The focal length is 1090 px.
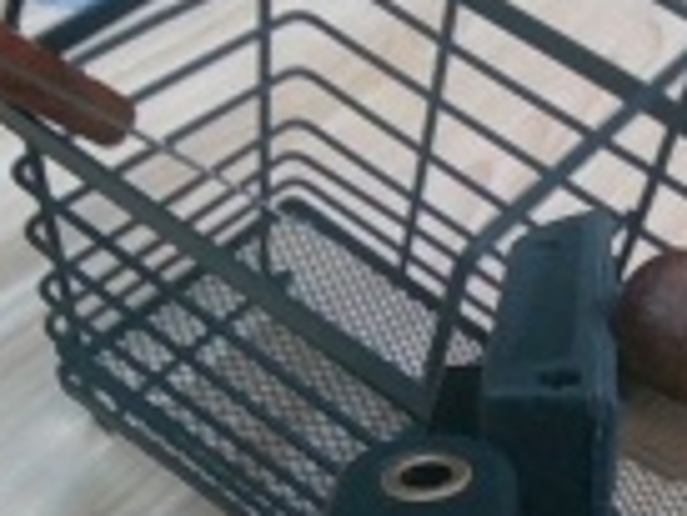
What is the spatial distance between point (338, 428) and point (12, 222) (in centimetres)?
11.7

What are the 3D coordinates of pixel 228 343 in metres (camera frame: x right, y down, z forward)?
(-0.029, 0.023, 0.312)

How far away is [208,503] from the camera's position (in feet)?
0.941

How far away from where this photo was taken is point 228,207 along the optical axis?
1.144 feet

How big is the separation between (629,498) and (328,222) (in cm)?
12.2

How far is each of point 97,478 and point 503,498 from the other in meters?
0.236

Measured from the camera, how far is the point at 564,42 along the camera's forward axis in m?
0.212

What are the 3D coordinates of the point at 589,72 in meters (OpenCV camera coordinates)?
(0.048, -0.037, 0.211)

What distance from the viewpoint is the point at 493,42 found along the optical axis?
417 millimetres

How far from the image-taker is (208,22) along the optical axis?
0.410 meters

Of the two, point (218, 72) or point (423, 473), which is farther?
point (218, 72)

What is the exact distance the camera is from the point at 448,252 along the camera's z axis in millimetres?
331

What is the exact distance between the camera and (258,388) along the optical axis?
30.6cm

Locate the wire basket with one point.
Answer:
[358,77]

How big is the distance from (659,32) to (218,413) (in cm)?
24.2

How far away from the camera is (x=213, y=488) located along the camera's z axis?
0.930ft
